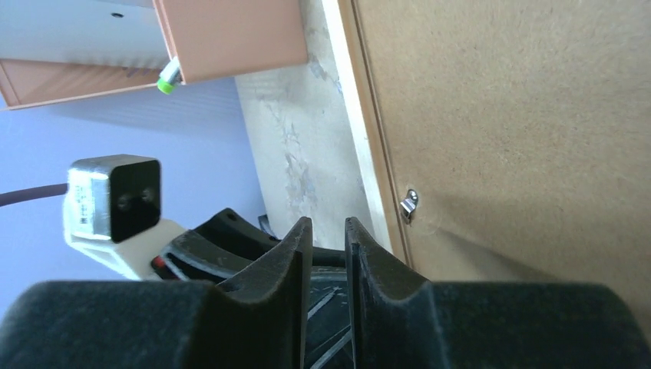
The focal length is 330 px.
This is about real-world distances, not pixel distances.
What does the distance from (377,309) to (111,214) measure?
6.39 inches

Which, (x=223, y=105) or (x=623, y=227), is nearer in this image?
(x=623, y=227)

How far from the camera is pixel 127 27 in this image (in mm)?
285

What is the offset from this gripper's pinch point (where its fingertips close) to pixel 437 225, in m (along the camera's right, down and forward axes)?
(0.050, 0.001, 0.003)

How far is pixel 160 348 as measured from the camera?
0.101ft

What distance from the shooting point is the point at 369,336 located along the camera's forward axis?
3.04 inches

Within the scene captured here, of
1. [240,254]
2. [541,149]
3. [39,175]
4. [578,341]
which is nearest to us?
[578,341]

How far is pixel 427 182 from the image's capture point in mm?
151

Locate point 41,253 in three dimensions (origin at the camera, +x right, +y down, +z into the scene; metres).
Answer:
(-0.426, 0.092, 0.482)

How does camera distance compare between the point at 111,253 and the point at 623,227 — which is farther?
the point at 111,253

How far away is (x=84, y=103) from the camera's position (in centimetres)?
45.2

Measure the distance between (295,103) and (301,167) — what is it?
0.07m

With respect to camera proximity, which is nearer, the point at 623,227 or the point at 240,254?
the point at 623,227

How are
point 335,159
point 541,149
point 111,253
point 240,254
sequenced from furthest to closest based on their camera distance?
1. point 335,159
2. point 240,254
3. point 111,253
4. point 541,149

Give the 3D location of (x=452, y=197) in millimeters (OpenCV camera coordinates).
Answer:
(50, 3, 138)

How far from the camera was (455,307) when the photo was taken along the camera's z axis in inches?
1.32

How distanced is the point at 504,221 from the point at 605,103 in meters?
0.05

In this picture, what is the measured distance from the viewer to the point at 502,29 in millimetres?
98

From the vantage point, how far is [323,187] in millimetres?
292

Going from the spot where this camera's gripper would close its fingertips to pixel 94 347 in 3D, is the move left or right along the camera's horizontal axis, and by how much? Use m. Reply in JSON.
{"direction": "left", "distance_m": 0.021}

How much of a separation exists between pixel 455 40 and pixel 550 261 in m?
0.08

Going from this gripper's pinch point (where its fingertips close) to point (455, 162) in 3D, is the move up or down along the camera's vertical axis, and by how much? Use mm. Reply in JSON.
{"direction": "up", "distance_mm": 26}

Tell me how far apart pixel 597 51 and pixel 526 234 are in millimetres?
58

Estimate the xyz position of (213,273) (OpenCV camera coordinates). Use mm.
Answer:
(-60, 42, 167)

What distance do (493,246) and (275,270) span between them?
0.281ft

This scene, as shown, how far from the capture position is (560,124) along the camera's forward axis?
9.1cm

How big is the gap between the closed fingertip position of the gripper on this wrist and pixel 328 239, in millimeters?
178
